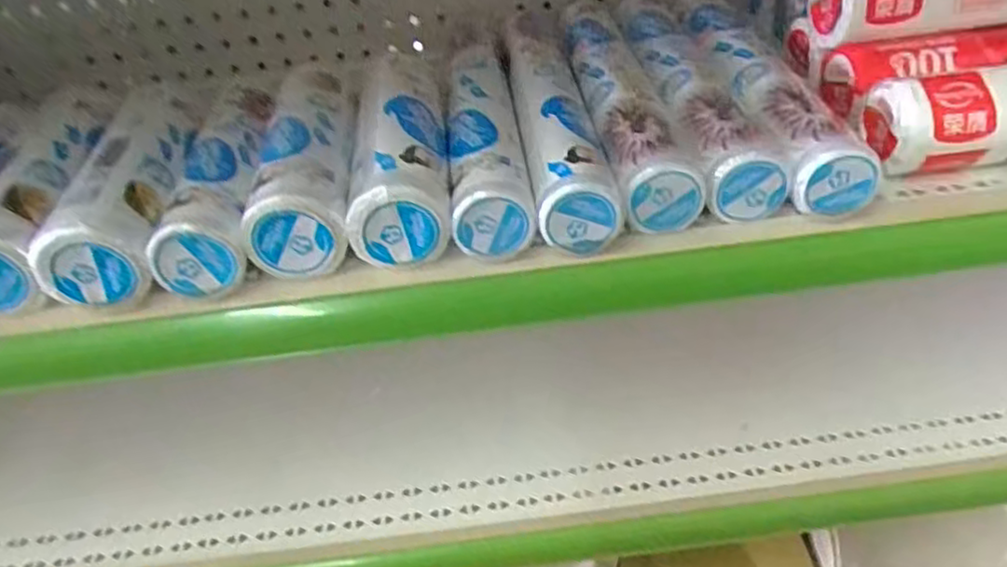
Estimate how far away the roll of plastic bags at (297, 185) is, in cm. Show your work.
Edges: (301, 66), (293, 279)
Physical size ≈ 13.8 cm
Size in pixels = √((301 − 293)² + (279 − 66)²) = 213 px
Focal length ≈ 710 px
Distance = focal length × physical size / size in pixels = 710 × 13.8 / 213 = 46.0 cm
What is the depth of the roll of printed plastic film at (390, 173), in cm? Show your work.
Edges: (397, 53), (397, 267)
Physical size ≈ 13.8 cm
Size in pixels = 267 − 53 = 214 px
Distance = focal length × physical size / size in pixels = 710 × 13.8 / 214 = 45.8 cm
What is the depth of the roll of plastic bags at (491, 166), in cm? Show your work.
Edges: (485, 43), (495, 261)
Physical size ≈ 14.6 cm
Size in pixels = √((495 − 485)² + (261 − 43)²) = 218 px
Distance = focal length × physical size / size in pixels = 710 × 14.6 / 218 = 47.6 cm
